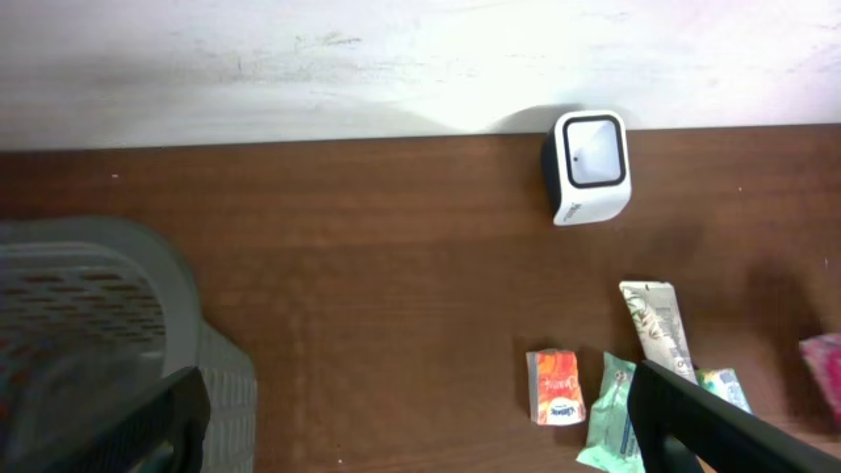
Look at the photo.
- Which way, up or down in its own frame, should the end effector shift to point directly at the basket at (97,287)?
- down
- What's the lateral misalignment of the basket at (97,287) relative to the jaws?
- left by 21.0 cm
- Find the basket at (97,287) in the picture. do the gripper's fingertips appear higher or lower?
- lower
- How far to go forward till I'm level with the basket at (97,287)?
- 16.2 cm
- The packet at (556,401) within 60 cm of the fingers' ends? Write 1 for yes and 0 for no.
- 1
